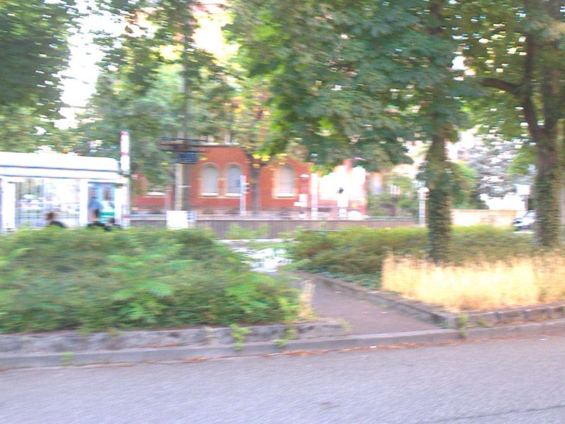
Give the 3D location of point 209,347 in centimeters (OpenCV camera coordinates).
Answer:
(-77, 137, 822)

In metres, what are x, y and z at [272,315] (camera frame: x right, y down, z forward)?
(-0.11, 1.12, 8.84)

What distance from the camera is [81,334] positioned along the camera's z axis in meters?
7.91

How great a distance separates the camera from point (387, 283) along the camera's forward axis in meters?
12.3

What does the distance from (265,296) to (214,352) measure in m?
1.06

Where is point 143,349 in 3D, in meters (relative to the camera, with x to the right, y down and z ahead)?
(-1.43, 1.35, 7.96)

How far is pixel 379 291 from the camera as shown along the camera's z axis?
479 inches

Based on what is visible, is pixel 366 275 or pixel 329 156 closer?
pixel 329 156

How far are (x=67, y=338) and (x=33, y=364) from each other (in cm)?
43

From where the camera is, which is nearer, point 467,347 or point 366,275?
point 467,347

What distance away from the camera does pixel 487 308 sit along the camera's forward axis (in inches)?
412

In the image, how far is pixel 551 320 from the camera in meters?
10.6

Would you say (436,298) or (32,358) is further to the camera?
(436,298)

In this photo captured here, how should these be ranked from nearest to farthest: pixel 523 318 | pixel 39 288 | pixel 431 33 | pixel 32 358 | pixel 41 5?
pixel 32 358 < pixel 39 288 < pixel 523 318 < pixel 41 5 < pixel 431 33

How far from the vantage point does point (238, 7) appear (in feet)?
30.3

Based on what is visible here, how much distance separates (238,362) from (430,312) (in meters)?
3.49

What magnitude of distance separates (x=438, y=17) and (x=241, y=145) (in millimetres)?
44778

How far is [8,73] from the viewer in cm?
1069

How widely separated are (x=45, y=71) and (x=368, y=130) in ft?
17.7

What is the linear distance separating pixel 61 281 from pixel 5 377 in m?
2.62

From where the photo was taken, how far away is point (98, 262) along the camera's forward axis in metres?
10.6

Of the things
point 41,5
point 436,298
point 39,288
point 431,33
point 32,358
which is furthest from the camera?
point 431,33

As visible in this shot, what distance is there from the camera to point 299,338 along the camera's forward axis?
8.79 meters
